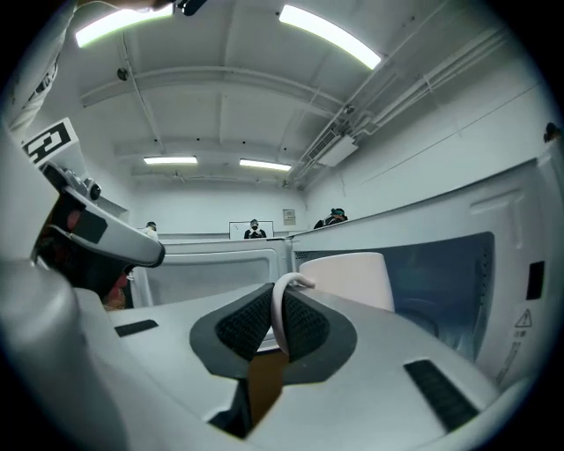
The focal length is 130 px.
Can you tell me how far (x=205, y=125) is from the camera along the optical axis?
7.417 ft

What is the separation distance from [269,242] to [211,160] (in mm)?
3909

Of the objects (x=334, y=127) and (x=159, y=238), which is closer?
(x=334, y=127)

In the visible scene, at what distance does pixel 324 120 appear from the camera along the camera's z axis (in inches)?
94.89

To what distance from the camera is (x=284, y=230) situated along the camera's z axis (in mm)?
4397

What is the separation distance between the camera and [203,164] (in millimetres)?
3309

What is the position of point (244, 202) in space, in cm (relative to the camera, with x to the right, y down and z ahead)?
(-113.2, -64.2, 413.2)

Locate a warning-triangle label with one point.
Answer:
(523,318)

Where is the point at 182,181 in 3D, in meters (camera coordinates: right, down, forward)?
(-2.860, -1.217, 3.322)

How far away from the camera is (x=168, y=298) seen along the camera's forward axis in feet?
0.665

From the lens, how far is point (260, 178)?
13.259 ft

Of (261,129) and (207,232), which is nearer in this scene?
(261,129)

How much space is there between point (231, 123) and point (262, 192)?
7.719 feet

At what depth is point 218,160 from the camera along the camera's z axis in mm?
3299

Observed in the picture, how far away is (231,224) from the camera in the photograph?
136.57 inches

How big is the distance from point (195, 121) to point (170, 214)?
265.3 centimetres

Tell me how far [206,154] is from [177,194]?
168.3 centimetres

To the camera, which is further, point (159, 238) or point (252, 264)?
point (159, 238)
